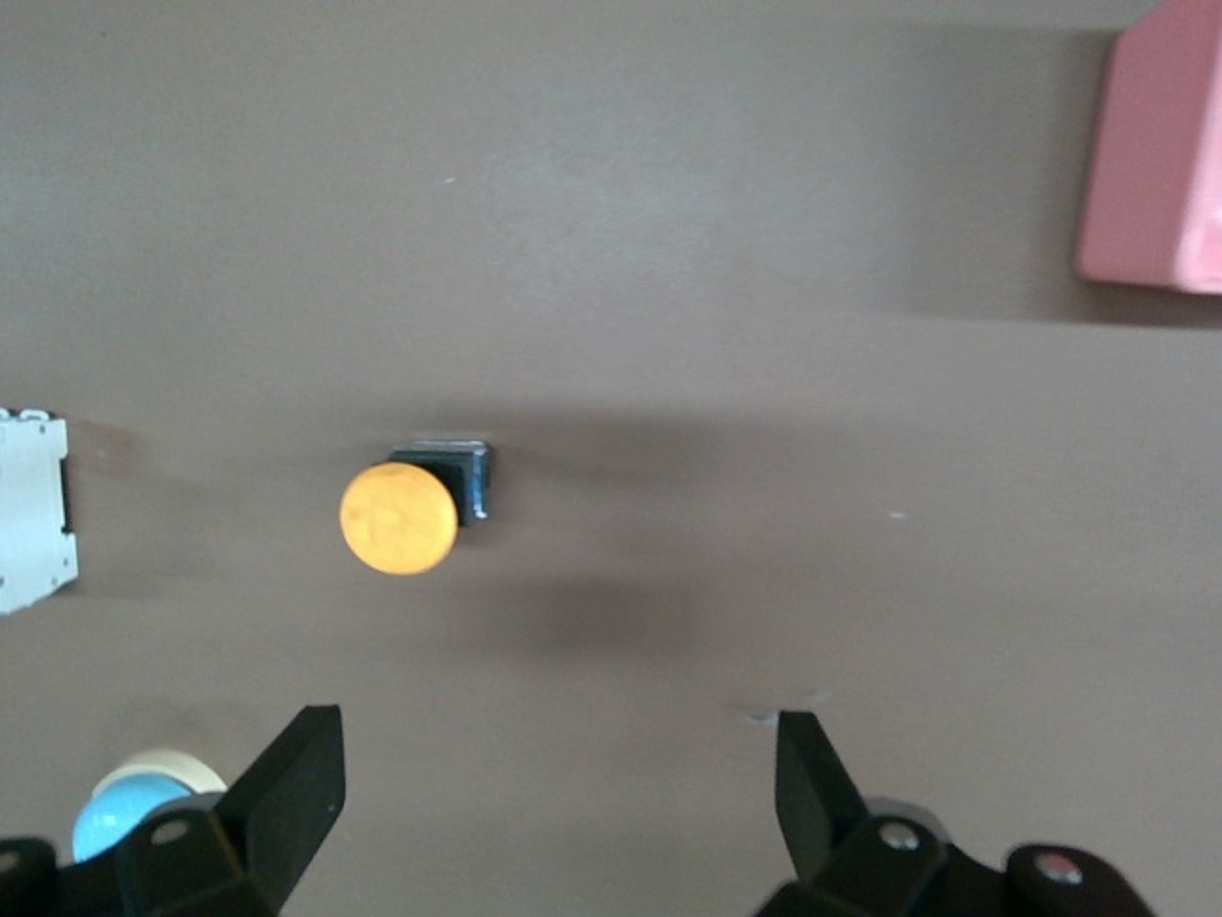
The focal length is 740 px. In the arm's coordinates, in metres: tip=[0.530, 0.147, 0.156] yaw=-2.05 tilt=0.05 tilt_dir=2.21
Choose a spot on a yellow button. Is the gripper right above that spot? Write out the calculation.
Yellow button: at (396, 511)
Going straight down, the gripper lands at: (595, 536)
Offset right in the picture ~ -0.064 m
Offset up in the picture ~ 0.030 m
Picture right, in the arm's axes = (cos(yaw), sin(yaw)) = (cos(-2.05), sin(-2.05)) = (-0.461, -0.887)
Picture up, in the arm's axes = (-sin(yaw), cos(yaw)) = (0.887, -0.461)
Move = offset right * picture right + offset up * picture up = -0.064 * (-0.461, -0.887) + 0.030 * (0.887, -0.461) = (0.056, 0.043) m
New position = tip + move = (0.530, 0.147) + (0.056, 0.043) = (0.586, 0.190) m
Distance to move = sqrt(0.056**2 + 0.043**2) = 0.071 m
Lined up (within 0.02 m)? 0.071 >= 0.02, so no
